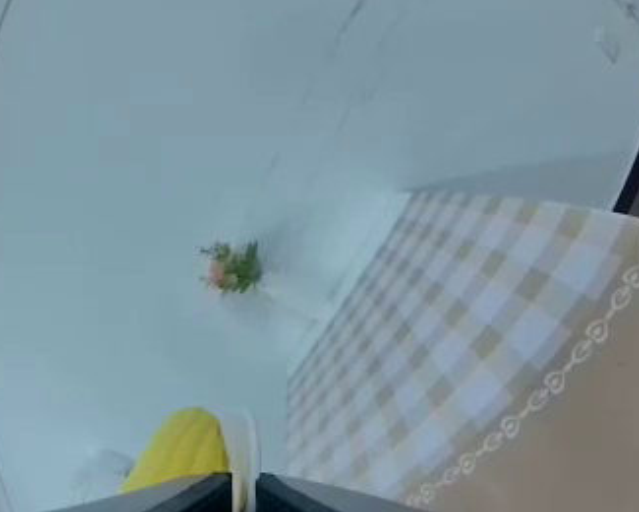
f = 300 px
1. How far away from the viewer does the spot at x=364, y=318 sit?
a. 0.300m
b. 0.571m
b
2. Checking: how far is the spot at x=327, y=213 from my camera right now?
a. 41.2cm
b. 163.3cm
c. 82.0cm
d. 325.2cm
c
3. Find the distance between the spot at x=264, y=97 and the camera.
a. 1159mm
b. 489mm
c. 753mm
c
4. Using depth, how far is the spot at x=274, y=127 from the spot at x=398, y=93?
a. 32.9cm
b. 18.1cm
a
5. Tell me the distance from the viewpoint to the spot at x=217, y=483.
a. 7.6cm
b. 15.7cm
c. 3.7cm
a
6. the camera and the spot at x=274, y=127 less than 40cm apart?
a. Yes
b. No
b
